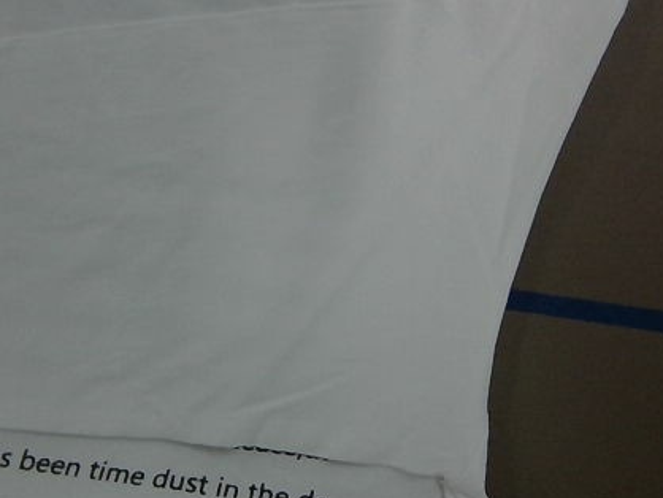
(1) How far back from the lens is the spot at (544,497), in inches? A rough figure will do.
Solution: Its depth is about 13 inches.
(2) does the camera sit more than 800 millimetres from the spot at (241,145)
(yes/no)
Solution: No
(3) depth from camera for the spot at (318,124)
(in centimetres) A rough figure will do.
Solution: Somewhere near 33 centimetres.
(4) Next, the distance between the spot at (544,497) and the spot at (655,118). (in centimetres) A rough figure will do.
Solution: Close to 18 centimetres.
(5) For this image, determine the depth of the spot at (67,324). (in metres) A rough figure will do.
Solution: Around 0.33 metres.
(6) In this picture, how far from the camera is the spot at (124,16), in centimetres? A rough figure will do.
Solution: Approximately 33 centimetres.
